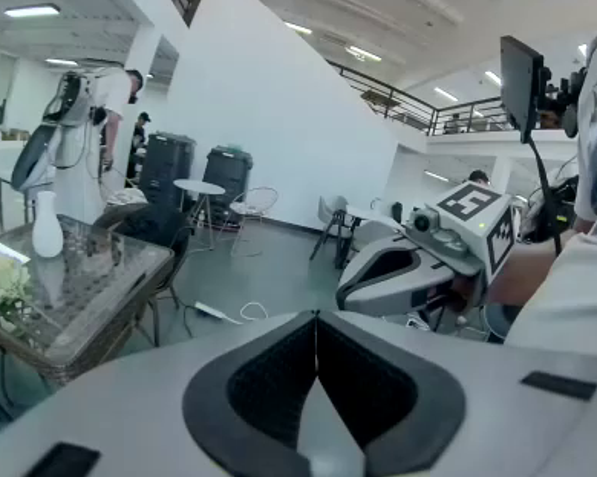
Locate any table with one point. Answer "N/A" if you can't see it.
Answer: (110, 291)
Give the depth of pixel (329, 149) relative to the camera.
Answer: The range from the camera to pixel (329, 149) is 3.71 meters.
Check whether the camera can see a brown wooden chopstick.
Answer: No.
How far is pixel (308, 150) from where the picture was taken?
Answer: Pixel (308, 150) lies at roughly 3.66 meters from the camera.
